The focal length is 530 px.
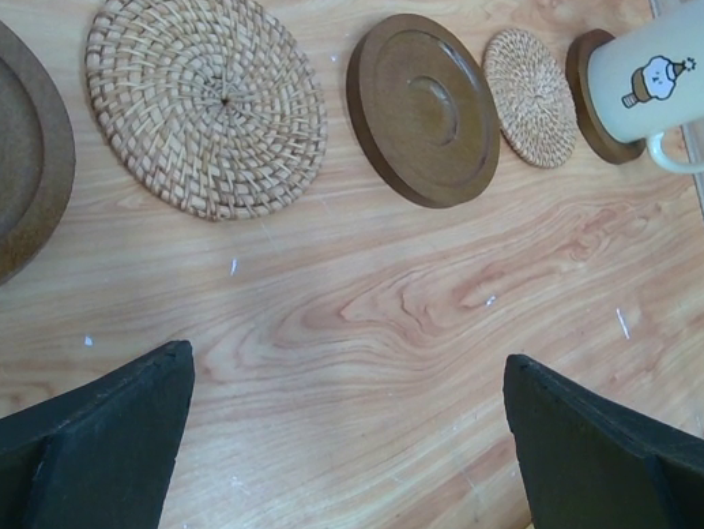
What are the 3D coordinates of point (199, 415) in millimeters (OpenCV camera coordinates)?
(-60, 59, 205)

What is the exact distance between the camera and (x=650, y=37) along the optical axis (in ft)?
1.260

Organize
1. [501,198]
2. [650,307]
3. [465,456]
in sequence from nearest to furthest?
[465,456]
[501,198]
[650,307]

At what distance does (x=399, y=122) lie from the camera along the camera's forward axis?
0.289 m

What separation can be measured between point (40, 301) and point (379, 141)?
0.562ft

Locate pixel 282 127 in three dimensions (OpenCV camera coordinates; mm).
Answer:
(-32, -63, 248)

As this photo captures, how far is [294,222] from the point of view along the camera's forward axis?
9.74 inches

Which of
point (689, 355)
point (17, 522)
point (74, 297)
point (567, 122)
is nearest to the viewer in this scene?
point (17, 522)

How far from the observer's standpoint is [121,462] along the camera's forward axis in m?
0.102

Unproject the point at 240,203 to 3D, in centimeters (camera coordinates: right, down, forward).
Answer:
(-4.7, -2.5, 22.7)

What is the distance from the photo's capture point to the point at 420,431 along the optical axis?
270 mm

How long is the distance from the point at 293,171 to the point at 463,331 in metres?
0.134

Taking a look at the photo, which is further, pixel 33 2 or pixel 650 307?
pixel 650 307

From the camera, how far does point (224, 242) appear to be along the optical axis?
0.737ft

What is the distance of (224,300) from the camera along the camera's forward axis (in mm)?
220

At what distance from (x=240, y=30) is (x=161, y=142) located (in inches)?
2.70

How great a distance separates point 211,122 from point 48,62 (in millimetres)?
62

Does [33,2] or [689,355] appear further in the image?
[689,355]

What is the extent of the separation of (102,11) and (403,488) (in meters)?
0.246

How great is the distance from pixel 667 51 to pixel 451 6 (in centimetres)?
15.8

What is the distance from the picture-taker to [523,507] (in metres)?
0.307

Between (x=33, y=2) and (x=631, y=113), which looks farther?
(x=631, y=113)

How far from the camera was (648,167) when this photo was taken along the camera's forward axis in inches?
18.92
